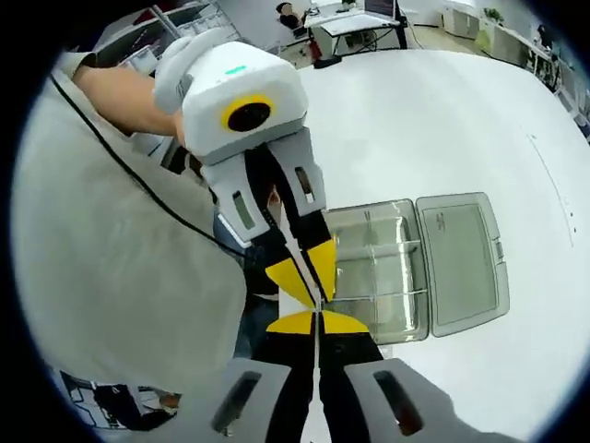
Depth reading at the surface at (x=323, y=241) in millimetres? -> The surface at (x=323, y=241) has a depth from the camera of 134 mm.
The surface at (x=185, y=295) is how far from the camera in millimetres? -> The camera sees the surface at (x=185, y=295) at a depth of 184 mm.
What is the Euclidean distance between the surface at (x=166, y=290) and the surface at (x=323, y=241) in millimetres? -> As the crow flies, the surface at (x=166, y=290) to the surface at (x=323, y=241) is 179 mm.
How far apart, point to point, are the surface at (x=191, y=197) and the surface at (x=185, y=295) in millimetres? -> The 3D distance between the surface at (x=191, y=197) and the surface at (x=185, y=295) comes to 150 mm.
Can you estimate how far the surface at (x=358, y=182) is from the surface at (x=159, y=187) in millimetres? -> The surface at (x=159, y=187) and the surface at (x=358, y=182) are 291 mm apart.
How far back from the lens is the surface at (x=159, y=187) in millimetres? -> The camera's distance to the surface at (x=159, y=187) comes out to 199 mm.
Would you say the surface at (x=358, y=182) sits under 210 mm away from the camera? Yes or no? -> no
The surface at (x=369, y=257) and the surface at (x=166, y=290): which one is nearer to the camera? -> In the comparison between the surface at (x=369, y=257) and the surface at (x=166, y=290), the closer to the camera is the surface at (x=166, y=290).
